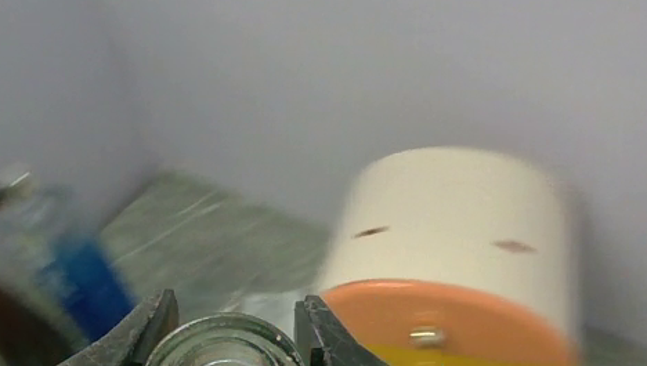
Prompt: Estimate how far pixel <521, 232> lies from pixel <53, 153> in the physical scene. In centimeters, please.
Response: 66.0 cm

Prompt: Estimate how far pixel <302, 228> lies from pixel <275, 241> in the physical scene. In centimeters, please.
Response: 4.2 cm

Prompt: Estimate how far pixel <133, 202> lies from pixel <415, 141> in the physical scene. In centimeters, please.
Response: 53.8 cm

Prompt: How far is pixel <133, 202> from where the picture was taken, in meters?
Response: 0.998 m

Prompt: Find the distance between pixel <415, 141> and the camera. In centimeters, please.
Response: 67.7 cm

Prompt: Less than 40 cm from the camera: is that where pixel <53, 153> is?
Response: no

